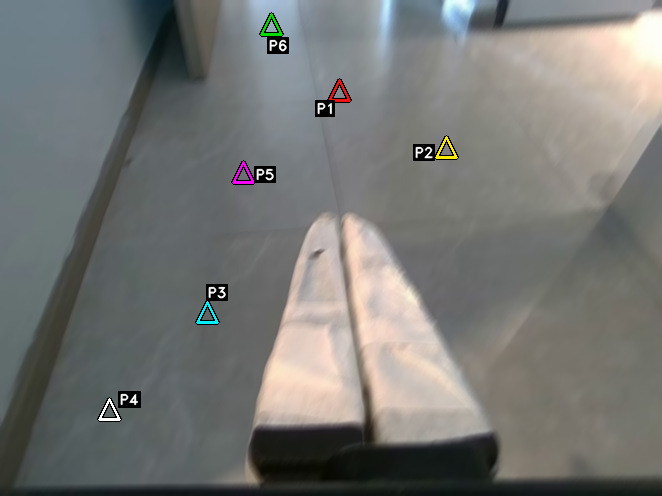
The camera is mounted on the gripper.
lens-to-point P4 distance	0.74 m
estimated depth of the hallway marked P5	1.23 m
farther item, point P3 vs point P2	Point P2
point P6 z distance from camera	1.98 m
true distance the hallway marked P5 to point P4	0.70 m
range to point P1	1.57 m
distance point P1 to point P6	0.68 m
